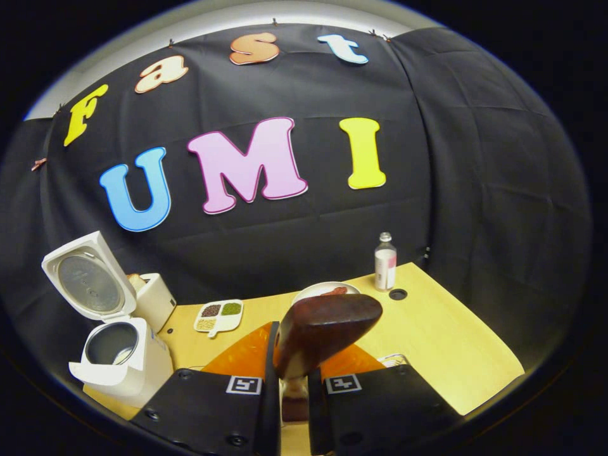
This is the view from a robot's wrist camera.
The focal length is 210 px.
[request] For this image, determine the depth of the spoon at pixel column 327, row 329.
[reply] 0.054m
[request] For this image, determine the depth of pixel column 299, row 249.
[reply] 0.734m
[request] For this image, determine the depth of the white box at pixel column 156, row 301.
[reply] 0.495m
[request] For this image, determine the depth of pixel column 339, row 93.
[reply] 0.605m
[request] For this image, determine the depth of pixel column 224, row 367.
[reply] 0.068m
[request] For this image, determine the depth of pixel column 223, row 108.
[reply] 0.542m
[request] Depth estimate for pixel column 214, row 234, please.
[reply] 0.654m
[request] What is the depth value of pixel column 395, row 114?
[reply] 0.663m
